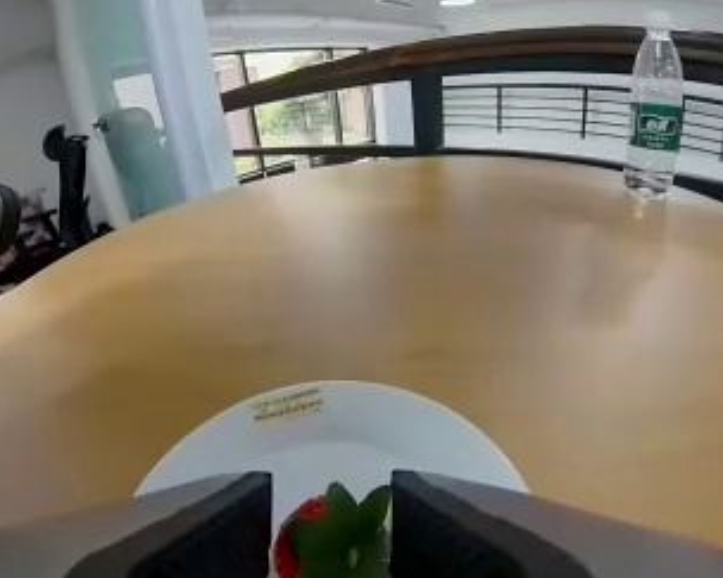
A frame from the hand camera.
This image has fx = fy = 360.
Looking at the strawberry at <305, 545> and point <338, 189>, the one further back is point <338, 189>.
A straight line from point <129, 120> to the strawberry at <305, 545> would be 65.8 inches long.
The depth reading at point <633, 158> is 14.9 inches.
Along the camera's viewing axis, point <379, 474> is 5.2 inches out.
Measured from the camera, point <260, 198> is 22.3 inches away.
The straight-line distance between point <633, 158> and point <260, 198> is 21.3 inches.
